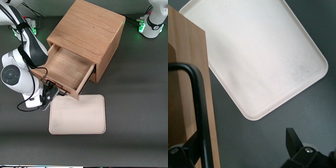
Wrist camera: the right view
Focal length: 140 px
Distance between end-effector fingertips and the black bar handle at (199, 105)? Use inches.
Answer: About 2.4in
